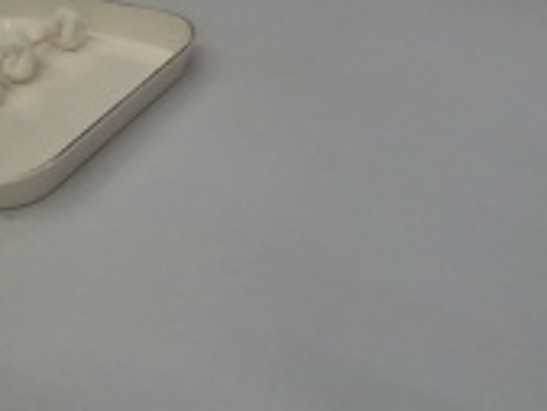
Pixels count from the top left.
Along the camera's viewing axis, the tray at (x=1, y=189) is 247 millimeters out.
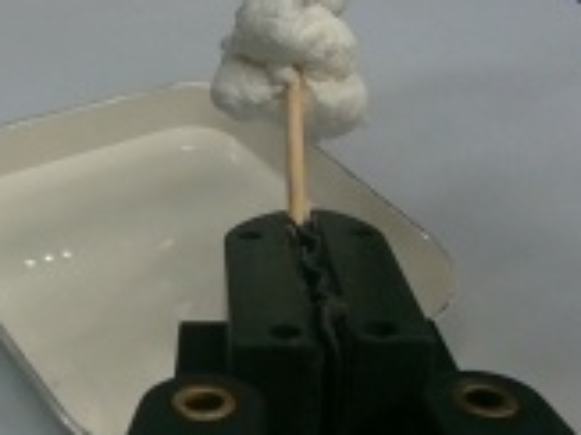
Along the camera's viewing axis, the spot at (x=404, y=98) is 403 millimeters out.
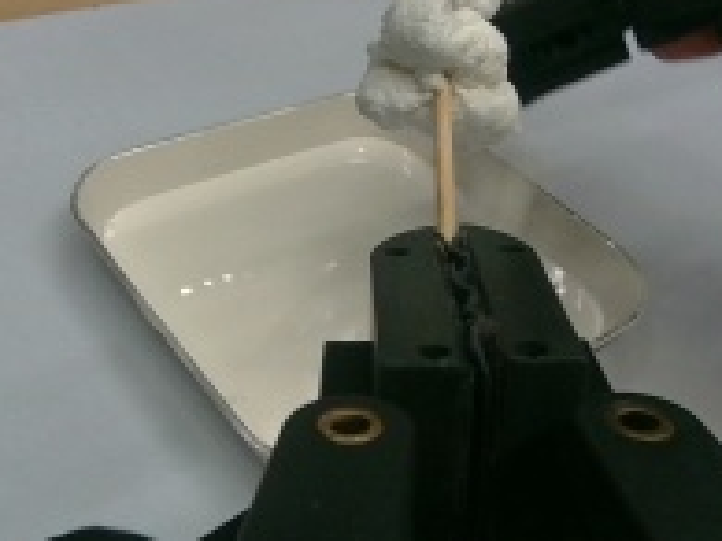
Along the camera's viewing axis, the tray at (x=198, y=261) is 269 millimeters out.
